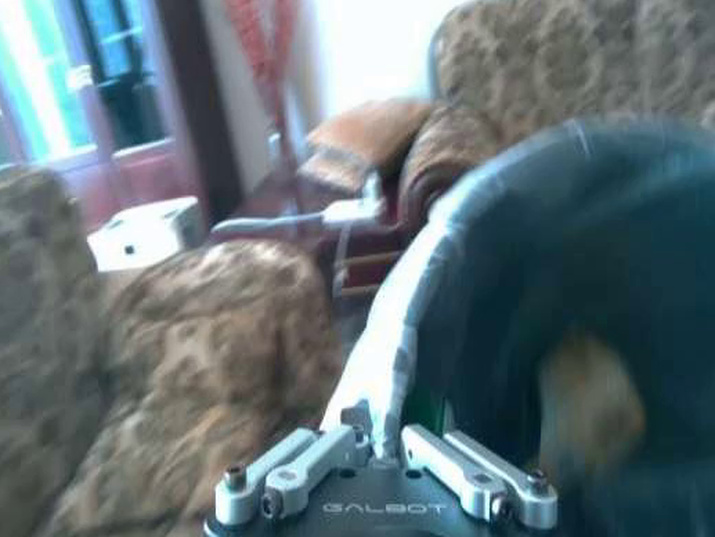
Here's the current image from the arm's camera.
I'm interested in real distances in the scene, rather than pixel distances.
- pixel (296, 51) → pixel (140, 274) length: 1.39 meters
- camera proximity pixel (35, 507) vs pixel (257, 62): pixel (35, 507)
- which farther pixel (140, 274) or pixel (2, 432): pixel (140, 274)
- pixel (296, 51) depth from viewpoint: 2.25 meters
